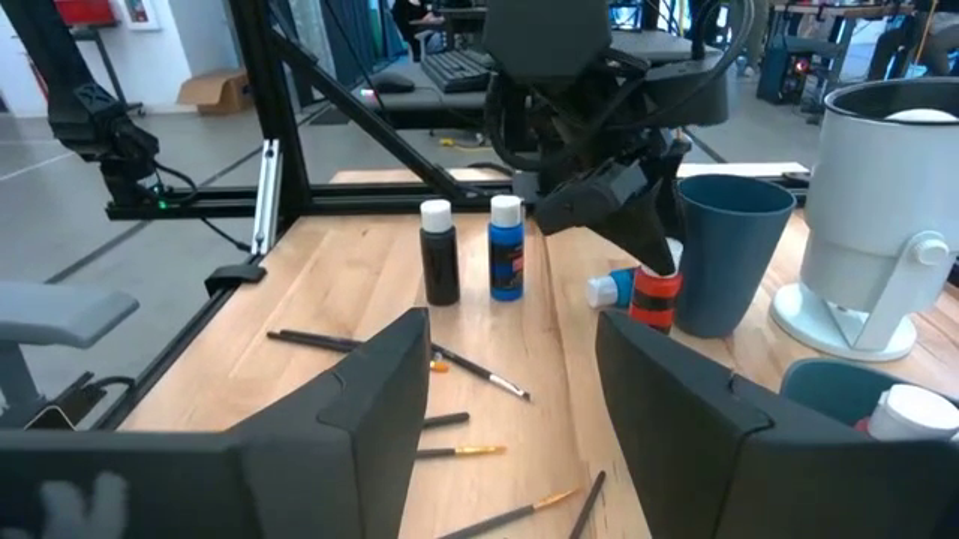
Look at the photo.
### Which of the cup or the small bottle seen at column 438, row 232 could be slid right, as the camera sees it, without getting any closer to the other?
the cup

### Which of the small bottle seen at column 438, row 232 or the cup would a right-to-left scan of the image pass over first?
the cup

